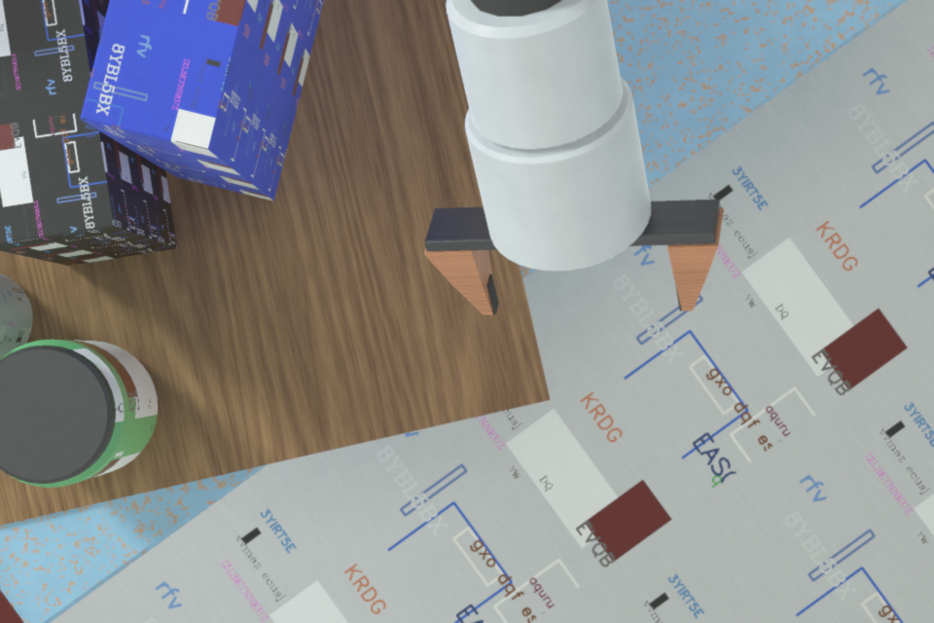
From where this photo was taken, how far away is the jar @ (72, 411)? (Unit: m) Round it. Leave out the unit.
1.03
Which is more close to camera, point (71, 402) or point (661, 194)?
point (71, 402)
Find the depth of point (445, 532). (Unit: m) Round it. Leave out the unit.
2.05
How far does the camera sit from point (103, 454)? (Unit: m) Round it. Leave out the unit.
1.04
am i right that point (882, 57) is further from camera than point (267, 32)
yep
